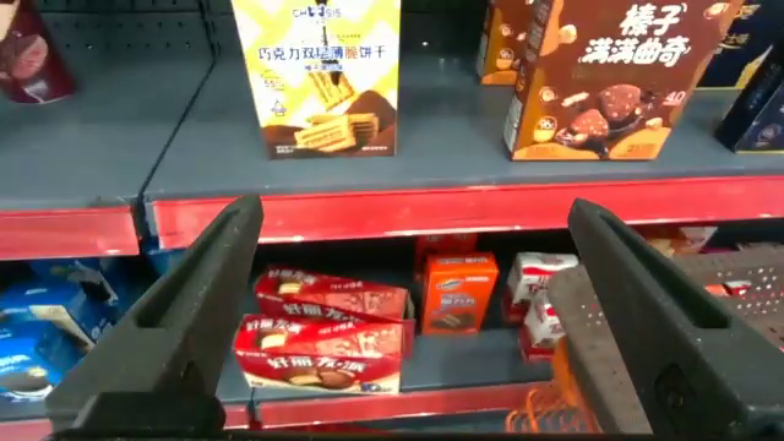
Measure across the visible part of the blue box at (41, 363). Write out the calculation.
Actual span ≈ 12.3 cm
Opposite edges: (41, 321), (41, 399)
Apparent span = 399 - 321 = 78 px
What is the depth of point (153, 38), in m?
0.509
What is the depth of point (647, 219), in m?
0.369
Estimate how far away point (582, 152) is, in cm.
35.9
